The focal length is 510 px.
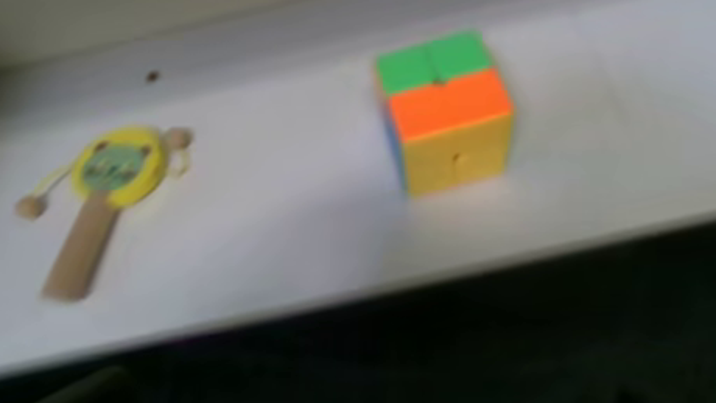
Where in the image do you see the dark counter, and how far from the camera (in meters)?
(508,346), 0.302 meters

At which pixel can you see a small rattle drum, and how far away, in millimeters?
[103, 198], 274 millimeters

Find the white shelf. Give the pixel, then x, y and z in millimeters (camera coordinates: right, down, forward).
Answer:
(694,81), at (183, -65, 271)

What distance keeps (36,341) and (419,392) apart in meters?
0.20

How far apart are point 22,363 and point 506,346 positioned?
0.844ft

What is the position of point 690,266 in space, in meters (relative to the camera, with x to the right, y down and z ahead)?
(0.204, 0.040, 0.301)

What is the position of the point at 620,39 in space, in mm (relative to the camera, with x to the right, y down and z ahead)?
(153, -94, 293)

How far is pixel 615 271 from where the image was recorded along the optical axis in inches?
12.23

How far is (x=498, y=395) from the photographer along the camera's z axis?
0.29 m

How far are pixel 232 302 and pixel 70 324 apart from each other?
8.2 cm

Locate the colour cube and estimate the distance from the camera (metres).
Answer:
[449,109], 0.221 metres

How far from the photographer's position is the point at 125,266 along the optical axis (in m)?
0.27

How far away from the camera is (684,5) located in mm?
298

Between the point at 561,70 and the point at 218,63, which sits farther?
the point at 218,63

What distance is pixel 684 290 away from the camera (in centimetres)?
29.5

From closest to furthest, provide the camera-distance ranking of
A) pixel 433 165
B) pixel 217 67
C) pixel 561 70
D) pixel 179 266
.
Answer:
pixel 433 165, pixel 179 266, pixel 561 70, pixel 217 67

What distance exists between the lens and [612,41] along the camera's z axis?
11.54 inches

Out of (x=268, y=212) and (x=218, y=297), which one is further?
(x=268, y=212)

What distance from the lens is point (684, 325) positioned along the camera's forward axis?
0.936 feet

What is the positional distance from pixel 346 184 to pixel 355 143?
0.03 metres

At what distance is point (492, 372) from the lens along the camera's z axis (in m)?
0.30
